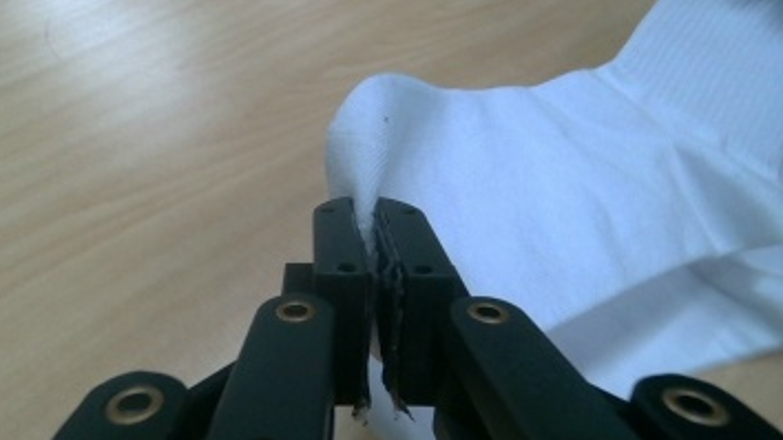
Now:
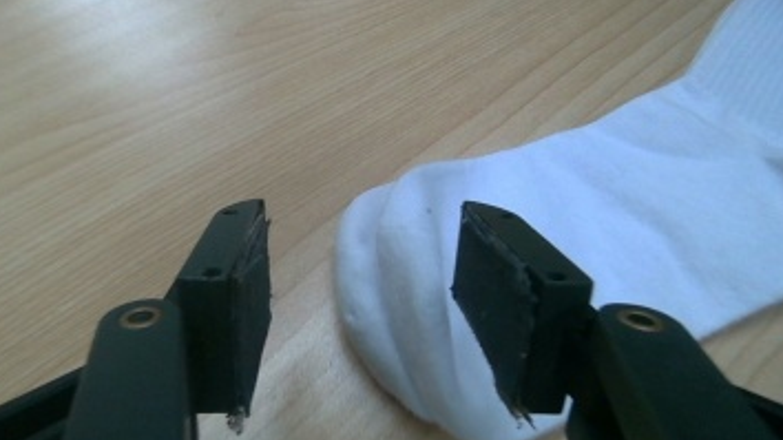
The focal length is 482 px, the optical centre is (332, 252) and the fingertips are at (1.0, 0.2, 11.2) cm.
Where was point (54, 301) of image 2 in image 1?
[94, 375]
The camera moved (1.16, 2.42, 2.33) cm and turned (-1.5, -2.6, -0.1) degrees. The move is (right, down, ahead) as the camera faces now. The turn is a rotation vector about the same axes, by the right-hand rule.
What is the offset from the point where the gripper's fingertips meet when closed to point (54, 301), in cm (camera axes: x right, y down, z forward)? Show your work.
Match in image 1: (94, 375)
Lens distortion: small
Without the rotation = (94, 375) rotated by (1.5, 2.6, 0.1) degrees = (122, 359)
Shift in x = 122 − 54 = 68 px
Pixels from centre = 122 − 332 = -210 px
Depth = (focal length × move right − pixels from centre × move ahead) ÷ shift = (482 × 1.16 − (-210) × 2.33) ÷ 68 = (559.12 − (-489.3)) ÷ 68 = 1048.42 ÷ 68 = 15.4 cm
Right of the camera = (x − centre x) × depth ÷ focal length = (54 − 332) × 15.4 ÷ 482 = -8.9 cm
Down from the camera = (y − centre y) × depth ÷ focal length = (301 − 252) × 15.4 ÷ 482 = 1.6 cm
Offset = (right, down, depth) − fingertips = (-8.9, 1.6, 15.4) − (1.0, 0.2, 11.2) = (-9.9, 1.4, 4.2) cm
Between the fingers? no
